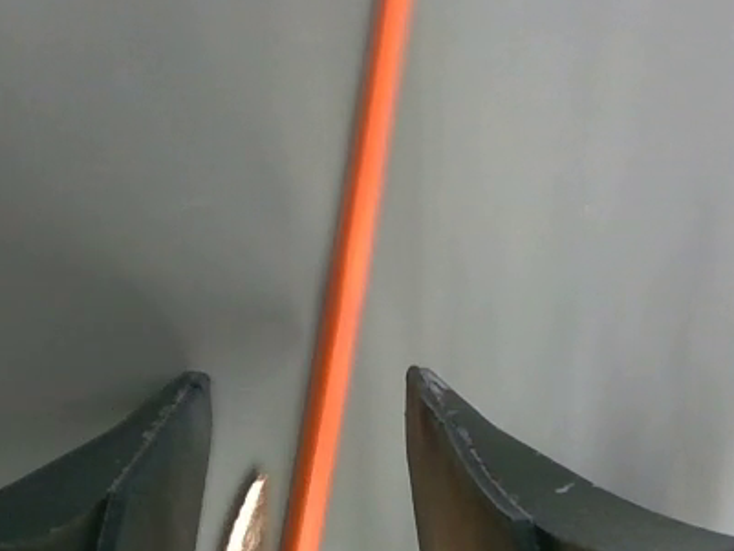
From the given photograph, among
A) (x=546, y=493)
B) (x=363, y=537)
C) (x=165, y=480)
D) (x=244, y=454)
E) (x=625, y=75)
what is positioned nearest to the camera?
(x=546, y=493)

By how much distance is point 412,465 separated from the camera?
0.462ft

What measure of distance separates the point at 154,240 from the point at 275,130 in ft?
0.110

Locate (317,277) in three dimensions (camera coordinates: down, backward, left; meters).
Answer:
(0.000, -0.158, 0.011)

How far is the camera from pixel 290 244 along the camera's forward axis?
0.498 ft

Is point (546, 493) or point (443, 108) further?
point (443, 108)

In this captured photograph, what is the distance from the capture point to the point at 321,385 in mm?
163

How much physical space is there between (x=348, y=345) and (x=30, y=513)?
9.7cm

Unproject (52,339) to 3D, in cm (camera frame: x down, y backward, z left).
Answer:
(1.1, -12.2, 5.6)

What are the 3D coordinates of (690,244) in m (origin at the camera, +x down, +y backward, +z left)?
(-0.011, -0.265, -0.114)

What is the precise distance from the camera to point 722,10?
24.5cm

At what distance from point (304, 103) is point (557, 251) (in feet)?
0.326

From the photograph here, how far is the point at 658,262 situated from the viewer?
0.253m

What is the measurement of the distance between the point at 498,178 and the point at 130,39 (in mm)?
103

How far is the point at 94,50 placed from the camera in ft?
0.385

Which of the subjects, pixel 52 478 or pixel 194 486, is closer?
pixel 52 478

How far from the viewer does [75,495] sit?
8.1 centimetres

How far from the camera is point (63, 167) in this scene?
4.63 inches

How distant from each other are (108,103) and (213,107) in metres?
0.020

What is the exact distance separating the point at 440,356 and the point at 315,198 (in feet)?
0.198

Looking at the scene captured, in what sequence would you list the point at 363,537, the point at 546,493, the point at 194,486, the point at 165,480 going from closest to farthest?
1. the point at 546,493
2. the point at 165,480
3. the point at 194,486
4. the point at 363,537

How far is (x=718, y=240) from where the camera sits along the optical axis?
27.8 centimetres

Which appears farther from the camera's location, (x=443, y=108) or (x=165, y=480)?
(x=443, y=108)
